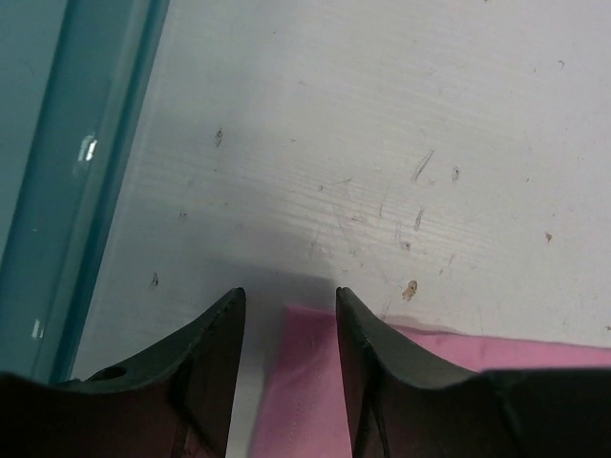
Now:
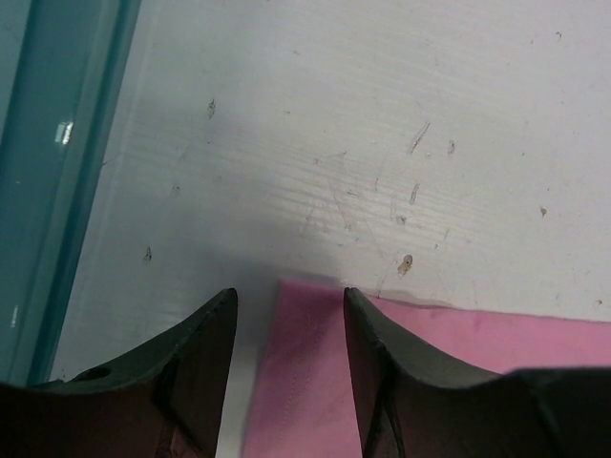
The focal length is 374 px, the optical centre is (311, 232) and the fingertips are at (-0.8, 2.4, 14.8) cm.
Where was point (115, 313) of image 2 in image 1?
[124, 337]
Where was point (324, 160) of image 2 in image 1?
[328, 187]
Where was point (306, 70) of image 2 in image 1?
[312, 99]
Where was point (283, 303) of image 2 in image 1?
[288, 330]
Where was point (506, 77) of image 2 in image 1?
[509, 105]
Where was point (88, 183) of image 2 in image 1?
[106, 212]
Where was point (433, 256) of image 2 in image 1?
[438, 281]
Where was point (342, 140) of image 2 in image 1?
[346, 167]
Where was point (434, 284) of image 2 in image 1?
[439, 310]
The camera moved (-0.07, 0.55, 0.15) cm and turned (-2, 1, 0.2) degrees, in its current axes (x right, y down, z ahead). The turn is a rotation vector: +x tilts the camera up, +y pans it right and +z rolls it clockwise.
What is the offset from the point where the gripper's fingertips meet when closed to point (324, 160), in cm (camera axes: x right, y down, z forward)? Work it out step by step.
Same point in image 1: (328, 187)
Lens distortion: small
With the camera's turn undone = (328, 187) rotated by (2, -1, -0.2) degrees = (321, 174)
Disparity in y = 174 − 160 = 14 px
Pixels from centre = 174 − 232 = -58 px
Depth = (focal length × move down − pixels from centre × move ahead) / disparity = (374 × 0.55 − (-58) × 0.15) / 14 = (205.7 − (-8.7)) / 14 = 214.4 / 14 = 15.3 cm
Right of the camera = (x − centre x) × depth / focal length = (324 − 311) × 15.3 / 374 = 0.5 cm
Down from the camera = (y − centre y) × depth / focal length = (160 − 232) × 15.3 / 374 = -2.9 cm
From the fingertips = (right, down, depth) − fingertips = (0.5, -2.9, 15.3) − (-0.8, 2.4, 14.8) = (1.3, -5.3, 0.5) cm
Is that point where the fingertips would close? no
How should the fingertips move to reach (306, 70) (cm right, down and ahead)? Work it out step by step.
Same point in image 1: (312, 99)
Lens distortion: small, but the parallax is too slight for a reliable depth
Depth ≈ 14.8 cm
Right of the camera = (x − centre x) × depth / focal length = (306 − 311) × 14.8 / 374 = -0.2 cm
Down from the camera = (y − centre y) × depth / focal length = (70 − 232) × 14.8 / 374 = -6.4 cm
From the fingertips = (right, down, depth) − fingertips = (-0.2, -6.4, 14.8) − (-0.8, 2.4, 14.8) = (0.6, -8.8, 0.0) cm
Is that point where the fingertips would close? no
